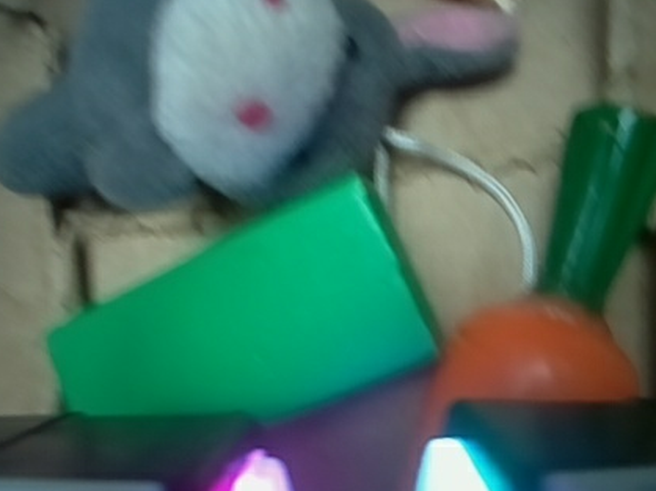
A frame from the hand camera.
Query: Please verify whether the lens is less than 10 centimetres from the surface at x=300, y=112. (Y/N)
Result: Y
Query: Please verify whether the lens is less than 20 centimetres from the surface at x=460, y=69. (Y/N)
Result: Y
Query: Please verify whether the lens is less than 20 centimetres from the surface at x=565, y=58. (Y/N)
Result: Y
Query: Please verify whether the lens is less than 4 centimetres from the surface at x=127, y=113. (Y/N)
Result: N
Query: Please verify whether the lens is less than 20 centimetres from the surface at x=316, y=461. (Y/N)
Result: Y
